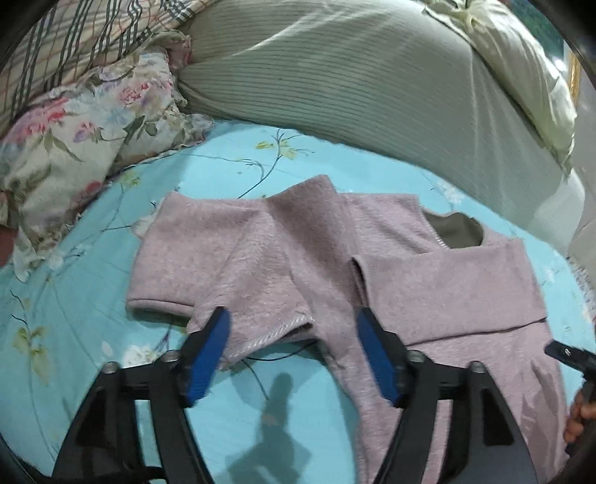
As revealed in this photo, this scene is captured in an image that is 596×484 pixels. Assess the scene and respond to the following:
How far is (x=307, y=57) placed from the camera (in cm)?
28.1

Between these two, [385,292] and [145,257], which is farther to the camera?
[385,292]

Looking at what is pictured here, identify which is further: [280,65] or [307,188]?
[280,65]

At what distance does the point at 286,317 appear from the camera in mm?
150

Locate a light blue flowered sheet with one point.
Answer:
(93,298)

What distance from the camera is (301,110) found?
0.355 metres

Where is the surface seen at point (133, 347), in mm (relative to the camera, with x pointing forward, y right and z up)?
(139, -129, -80)

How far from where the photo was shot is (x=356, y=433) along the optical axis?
127 millimetres

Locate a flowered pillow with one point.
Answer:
(75, 149)

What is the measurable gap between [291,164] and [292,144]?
0.185ft

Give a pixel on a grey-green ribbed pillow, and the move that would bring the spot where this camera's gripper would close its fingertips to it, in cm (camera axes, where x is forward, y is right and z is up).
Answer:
(373, 93), offset (18.0, 13.7, 30.2)

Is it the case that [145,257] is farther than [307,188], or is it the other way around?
[307,188]

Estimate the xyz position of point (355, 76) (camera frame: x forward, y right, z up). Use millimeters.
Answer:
(295, 105, 290)

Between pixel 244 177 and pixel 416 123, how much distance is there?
12.70 inches

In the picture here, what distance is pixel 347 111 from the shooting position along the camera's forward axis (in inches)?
13.53

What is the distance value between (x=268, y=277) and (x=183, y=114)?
38.6cm

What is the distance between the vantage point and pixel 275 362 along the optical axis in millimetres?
161

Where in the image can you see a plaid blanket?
(75,37)

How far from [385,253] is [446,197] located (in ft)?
0.778

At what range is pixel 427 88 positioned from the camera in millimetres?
278

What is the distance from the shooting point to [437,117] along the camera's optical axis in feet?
1.017
